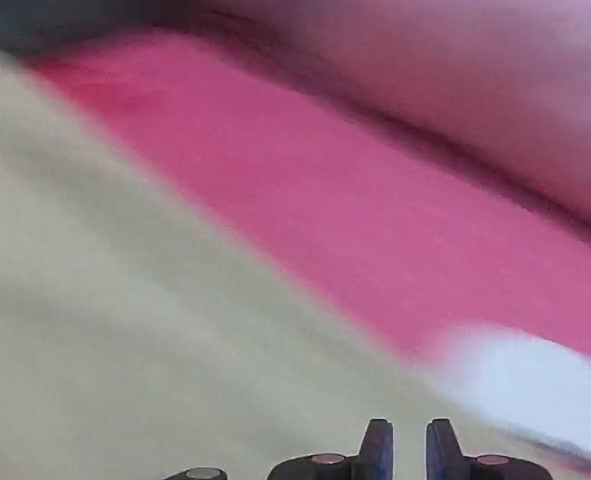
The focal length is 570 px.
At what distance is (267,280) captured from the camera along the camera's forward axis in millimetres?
256

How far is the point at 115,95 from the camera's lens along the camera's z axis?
1.264ft

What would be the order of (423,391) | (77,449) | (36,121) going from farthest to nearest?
(36,121), (423,391), (77,449)

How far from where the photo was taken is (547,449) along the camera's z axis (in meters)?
0.23

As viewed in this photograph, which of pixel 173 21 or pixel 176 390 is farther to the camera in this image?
pixel 173 21

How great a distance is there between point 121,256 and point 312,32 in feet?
0.89

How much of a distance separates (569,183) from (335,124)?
17.1cm

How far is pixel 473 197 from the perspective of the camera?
0.37 m

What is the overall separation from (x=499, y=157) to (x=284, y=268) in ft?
0.65

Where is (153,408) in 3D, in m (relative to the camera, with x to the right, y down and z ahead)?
(-0.053, 0.058, 0.196)

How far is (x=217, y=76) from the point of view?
1.422ft

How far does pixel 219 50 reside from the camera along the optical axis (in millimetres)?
468

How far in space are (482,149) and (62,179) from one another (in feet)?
0.93

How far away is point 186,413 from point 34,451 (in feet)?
0.19

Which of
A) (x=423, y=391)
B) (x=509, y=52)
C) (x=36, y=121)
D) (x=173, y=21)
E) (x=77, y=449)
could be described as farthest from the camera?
(x=173, y=21)

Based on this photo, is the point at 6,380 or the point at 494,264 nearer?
the point at 6,380

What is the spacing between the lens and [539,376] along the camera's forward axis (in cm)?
26.5

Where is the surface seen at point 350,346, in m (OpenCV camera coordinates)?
(0.023, 0.045, 0.241)

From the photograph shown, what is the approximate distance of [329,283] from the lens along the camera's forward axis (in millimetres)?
287

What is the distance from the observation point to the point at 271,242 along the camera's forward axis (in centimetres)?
30.0

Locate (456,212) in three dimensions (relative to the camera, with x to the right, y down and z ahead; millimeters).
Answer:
(102, -19, 357)

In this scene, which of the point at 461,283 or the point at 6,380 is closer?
the point at 6,380
